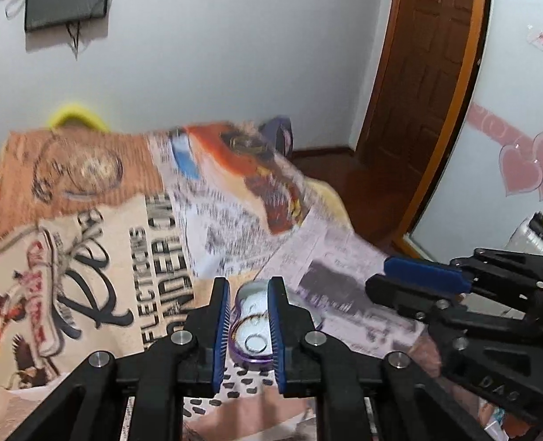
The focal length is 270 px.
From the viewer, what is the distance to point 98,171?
19.31 inches

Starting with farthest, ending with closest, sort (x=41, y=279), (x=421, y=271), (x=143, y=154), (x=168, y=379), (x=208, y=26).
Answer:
1. (x=208, y=26)
2. (x=143, y=154)
3. (x=41, y=279)
4. (x=421, y=271)
5. (x=168, y=379)

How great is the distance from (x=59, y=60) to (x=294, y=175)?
1.179m

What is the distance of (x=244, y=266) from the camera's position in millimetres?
362

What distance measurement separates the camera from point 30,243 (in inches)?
13.09

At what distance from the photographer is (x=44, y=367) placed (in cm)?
16.9

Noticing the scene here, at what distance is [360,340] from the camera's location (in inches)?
10.99

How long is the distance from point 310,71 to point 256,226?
62.03 inches

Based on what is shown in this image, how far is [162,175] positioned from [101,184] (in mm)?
147

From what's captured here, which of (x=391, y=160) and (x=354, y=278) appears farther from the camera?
(x=391, y=160)

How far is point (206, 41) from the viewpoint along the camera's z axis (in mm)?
1154

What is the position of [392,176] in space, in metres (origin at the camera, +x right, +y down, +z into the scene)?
(0.948, -0.336, 1.968)

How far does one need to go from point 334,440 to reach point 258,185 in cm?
57.6

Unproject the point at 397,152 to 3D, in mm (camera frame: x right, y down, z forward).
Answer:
(968, -506, 1871)

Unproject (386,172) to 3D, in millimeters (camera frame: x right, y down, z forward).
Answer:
(920, -381, 2013)

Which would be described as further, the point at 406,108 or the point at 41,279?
the point at 406,108

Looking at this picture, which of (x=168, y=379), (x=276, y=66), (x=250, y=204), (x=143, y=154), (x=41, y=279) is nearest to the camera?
(x=168, y=379)

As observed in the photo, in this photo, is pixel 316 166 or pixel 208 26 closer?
pixel 208 26

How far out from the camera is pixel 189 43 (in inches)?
43.69

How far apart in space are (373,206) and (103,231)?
5.559 feet

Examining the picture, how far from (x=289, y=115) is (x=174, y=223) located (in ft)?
5.161

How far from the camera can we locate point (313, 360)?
0.073 meters

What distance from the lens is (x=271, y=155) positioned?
2.451 ft
